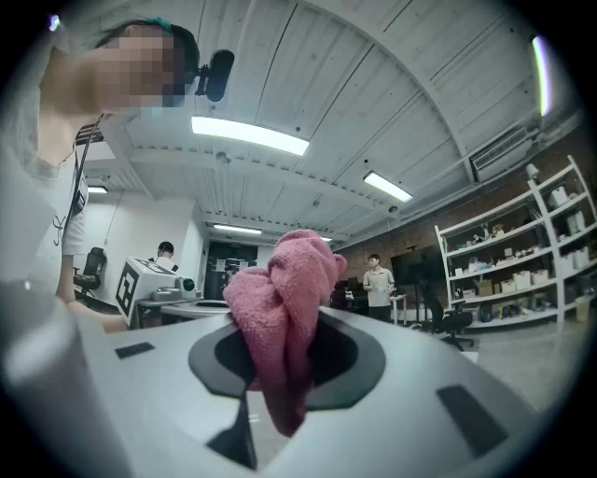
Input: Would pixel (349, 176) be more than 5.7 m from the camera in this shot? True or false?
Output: false
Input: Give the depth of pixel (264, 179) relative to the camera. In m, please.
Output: 2.46 m
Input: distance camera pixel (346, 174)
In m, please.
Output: 2.28 m
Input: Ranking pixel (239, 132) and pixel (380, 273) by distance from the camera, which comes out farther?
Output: pixel (380, 273)
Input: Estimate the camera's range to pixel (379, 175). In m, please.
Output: 1.77 m
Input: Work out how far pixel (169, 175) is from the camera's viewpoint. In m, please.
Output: 2.03 m
